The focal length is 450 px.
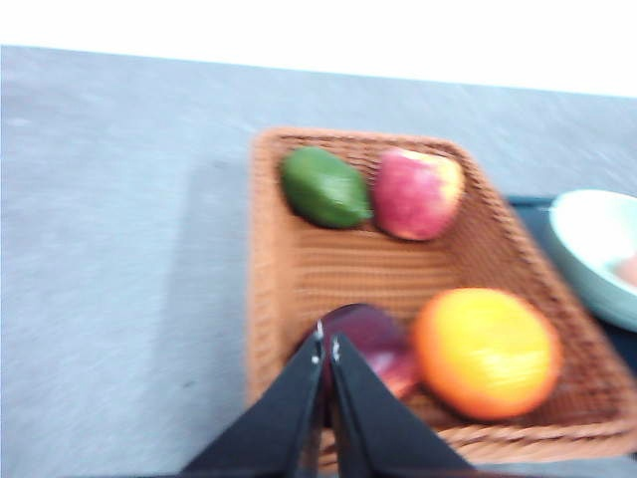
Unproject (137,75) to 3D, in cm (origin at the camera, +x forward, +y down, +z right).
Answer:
(59.9, -21.5, -25.5)

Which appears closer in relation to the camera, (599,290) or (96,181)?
(599,290)

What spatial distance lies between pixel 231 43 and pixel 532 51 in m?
0.470

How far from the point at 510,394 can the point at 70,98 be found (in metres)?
0.552

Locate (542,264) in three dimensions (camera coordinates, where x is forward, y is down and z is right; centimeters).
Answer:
(30.6, 1.8, 14.2)

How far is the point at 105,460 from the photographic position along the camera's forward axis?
0.235 metres

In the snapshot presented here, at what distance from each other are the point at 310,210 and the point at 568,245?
0.646 ft

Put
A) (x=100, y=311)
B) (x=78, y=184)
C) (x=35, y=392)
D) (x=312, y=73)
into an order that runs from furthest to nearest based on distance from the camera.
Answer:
(x=312, y=73), (x=78, y=184), (x=100, y=311), (x=35, y=392)

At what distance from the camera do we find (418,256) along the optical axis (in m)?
0.375

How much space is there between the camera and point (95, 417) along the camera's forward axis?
25.1cm

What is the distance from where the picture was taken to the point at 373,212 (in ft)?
1.250

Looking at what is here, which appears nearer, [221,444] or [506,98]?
[221,444]

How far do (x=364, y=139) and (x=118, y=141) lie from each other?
25.7cm

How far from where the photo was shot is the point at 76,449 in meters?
0.237

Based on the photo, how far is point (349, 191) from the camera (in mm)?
358

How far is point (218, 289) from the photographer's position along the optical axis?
0.333 meters

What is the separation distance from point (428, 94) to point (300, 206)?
39.8cm

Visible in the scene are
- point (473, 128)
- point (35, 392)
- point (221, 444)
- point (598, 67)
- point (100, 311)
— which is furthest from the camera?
point (598, 67)

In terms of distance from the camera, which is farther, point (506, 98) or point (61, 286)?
point (506, 98)

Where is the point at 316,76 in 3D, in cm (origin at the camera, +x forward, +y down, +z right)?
(67.8, -24.2, -2.3)

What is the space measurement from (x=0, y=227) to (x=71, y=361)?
153 millimetres

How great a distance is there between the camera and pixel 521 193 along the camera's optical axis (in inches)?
19.44

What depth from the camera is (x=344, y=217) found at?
0.362 m
